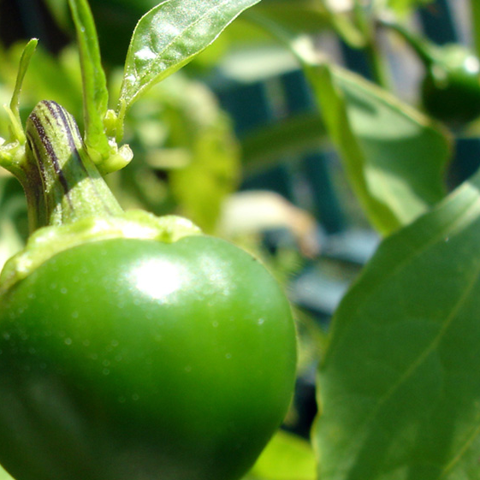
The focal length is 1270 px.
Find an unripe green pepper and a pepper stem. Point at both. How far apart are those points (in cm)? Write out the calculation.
Unripe green pepper: pixel (126, 352), depth ≈ 12.3 cm
Pepper stem: pixel (62, 172), depth ≈ 13.1 cm
Difference in the image plane ≈ 2.0 cm
Depth difference = 13.1 - 12.3 = 0.8 cm
Straight-line distance = √(difference in the image plane² + depth difference²) = √(2.0² + 0.8²) = 2.2 cm
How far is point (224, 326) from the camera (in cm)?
12.5
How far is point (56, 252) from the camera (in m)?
0.127
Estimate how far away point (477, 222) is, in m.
0.178
